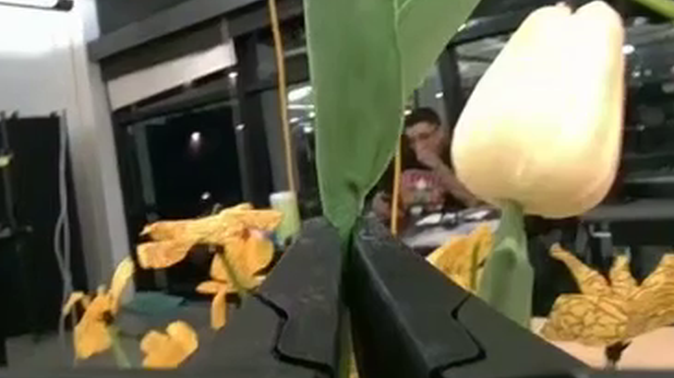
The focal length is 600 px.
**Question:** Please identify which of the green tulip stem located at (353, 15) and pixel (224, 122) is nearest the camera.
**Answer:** The green tulip stem located at (353, 15).

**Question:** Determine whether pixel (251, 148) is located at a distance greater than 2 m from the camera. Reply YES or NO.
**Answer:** YES.

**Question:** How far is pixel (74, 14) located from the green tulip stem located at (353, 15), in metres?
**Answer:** 4.22 m.

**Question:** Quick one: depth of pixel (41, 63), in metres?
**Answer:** 3.61 m.

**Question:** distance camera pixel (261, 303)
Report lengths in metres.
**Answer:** 0.07 m.

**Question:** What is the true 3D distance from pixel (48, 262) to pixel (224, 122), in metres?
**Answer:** 1.36 m.

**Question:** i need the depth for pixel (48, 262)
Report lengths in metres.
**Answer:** 3.34 m.

